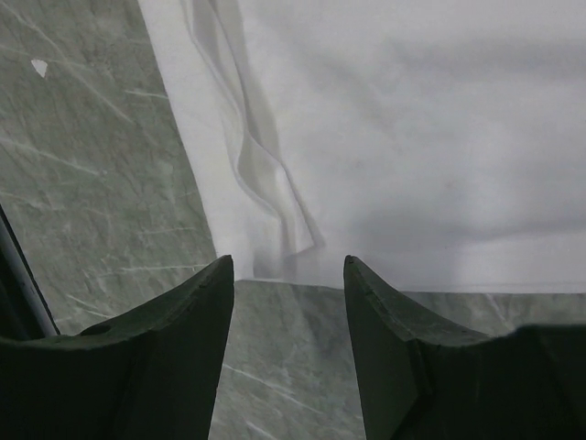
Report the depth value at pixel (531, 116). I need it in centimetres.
12.9
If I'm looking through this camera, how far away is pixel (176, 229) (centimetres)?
19.5
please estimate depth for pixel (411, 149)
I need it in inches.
5.7
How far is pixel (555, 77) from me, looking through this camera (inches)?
4.8
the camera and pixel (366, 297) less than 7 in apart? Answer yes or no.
yes
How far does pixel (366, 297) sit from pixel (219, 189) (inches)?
4.1
